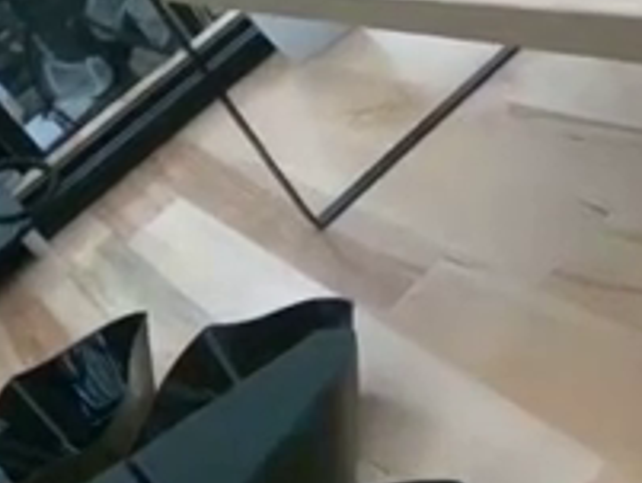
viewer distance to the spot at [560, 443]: 31.8 centimeters
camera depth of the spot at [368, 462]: 36.5 centimeters
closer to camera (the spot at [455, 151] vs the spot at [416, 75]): the spot at [455, 151]
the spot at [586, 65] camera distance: 49.3 centimeters
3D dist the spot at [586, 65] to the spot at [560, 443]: 23.6 centimeters
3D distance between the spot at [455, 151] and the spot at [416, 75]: 11.4 centimeters
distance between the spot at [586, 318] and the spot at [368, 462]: 9.0 centimeters
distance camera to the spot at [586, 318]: 35.4 centimeters
